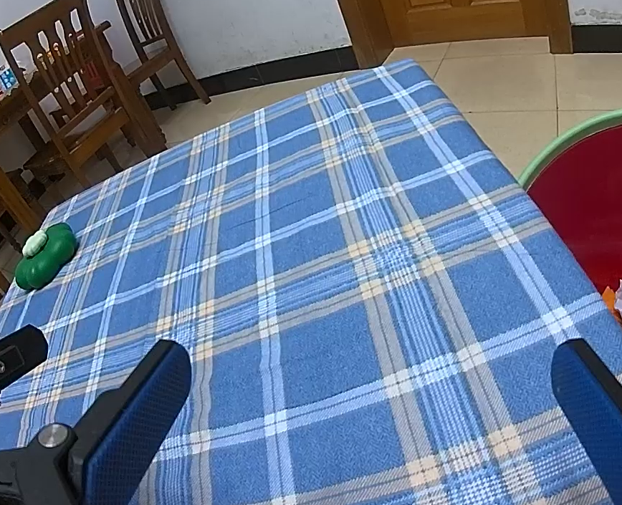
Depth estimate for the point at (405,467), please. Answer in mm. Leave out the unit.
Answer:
177
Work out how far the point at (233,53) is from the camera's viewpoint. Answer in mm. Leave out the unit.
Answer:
2202
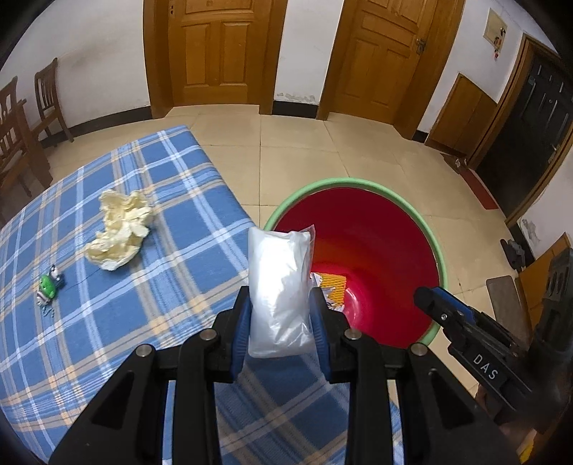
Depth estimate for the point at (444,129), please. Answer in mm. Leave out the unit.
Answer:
1566
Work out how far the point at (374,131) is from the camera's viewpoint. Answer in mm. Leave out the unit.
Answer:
1665
